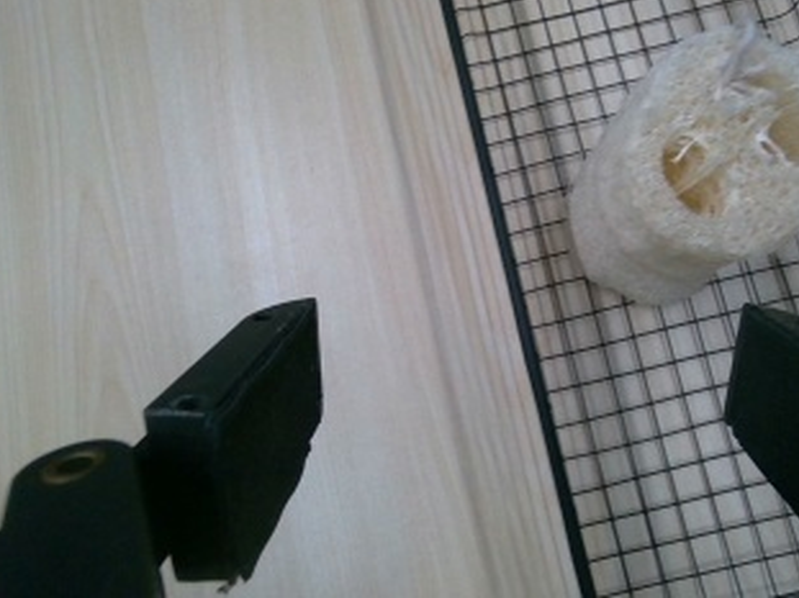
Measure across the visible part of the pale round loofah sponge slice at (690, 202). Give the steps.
Physical size ~ 9.3 cm
Edge pixels: (628, 297), (792, 51)
Size in the image = sqrt((792 - 628)**2 + (297 - 51)**2) = 296 px
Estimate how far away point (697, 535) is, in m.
0.210
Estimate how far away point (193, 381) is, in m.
0.070
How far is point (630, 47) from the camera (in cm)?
24.0
